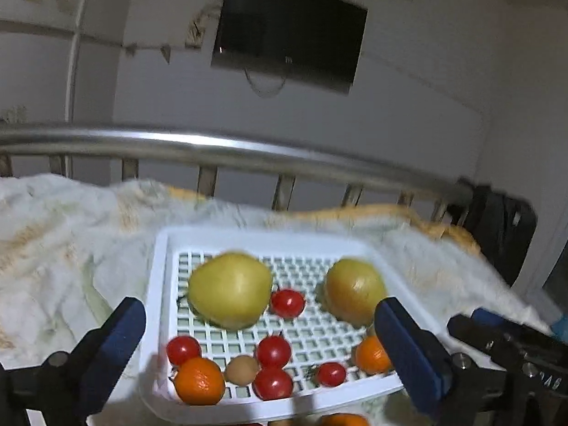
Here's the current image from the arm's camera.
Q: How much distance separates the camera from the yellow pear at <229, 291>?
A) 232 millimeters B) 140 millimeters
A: A
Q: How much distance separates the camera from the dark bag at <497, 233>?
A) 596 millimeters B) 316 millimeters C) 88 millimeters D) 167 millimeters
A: A
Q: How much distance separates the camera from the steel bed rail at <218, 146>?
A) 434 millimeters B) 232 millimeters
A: A
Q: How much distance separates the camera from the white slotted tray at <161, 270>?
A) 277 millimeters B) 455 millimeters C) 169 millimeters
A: A
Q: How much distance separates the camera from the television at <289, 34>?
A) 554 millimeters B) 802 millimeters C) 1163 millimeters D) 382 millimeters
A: C
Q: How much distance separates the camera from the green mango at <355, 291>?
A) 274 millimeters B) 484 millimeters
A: A
